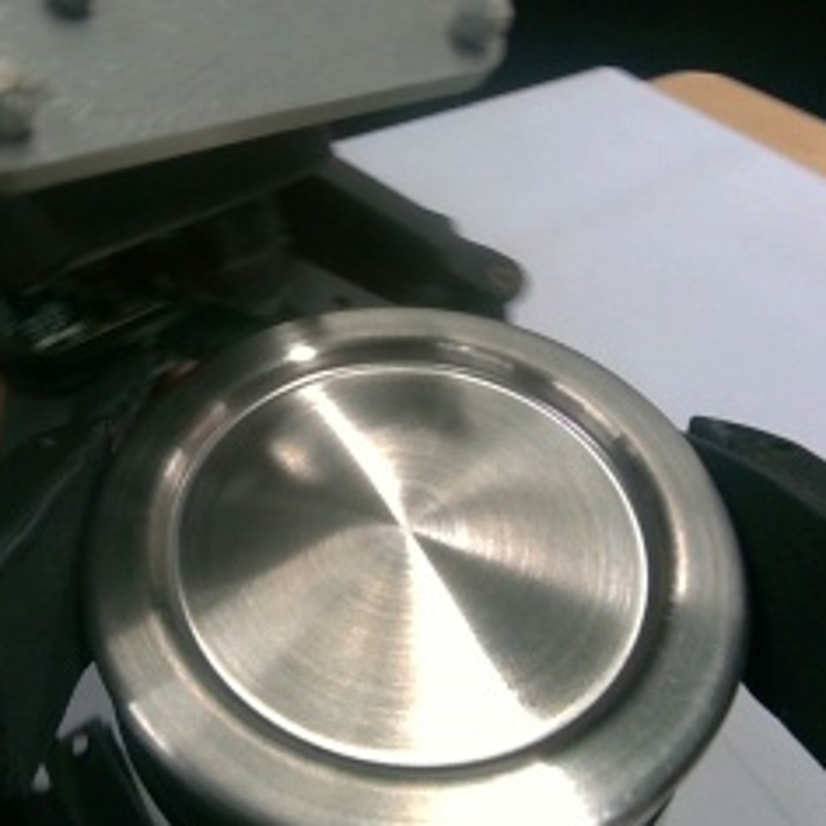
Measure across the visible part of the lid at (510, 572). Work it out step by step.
Physical size ≈ 6.5 cm
Opposite edges: (92, 572), (736, 572)
Size in the image = 736 - 92 = 644 px
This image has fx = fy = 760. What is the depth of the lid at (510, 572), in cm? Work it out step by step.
Distance = focal length * physical size / size in the image = 760 * 6.5 / 644 = 7.7 cm
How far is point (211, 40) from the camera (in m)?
0.07
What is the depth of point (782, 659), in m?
0.08
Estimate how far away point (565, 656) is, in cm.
7.1
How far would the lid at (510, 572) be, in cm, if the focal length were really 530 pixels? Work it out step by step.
Distance = focal length * physical size / size in the image = 530 * 6.5 / 644 = 5.3 cm
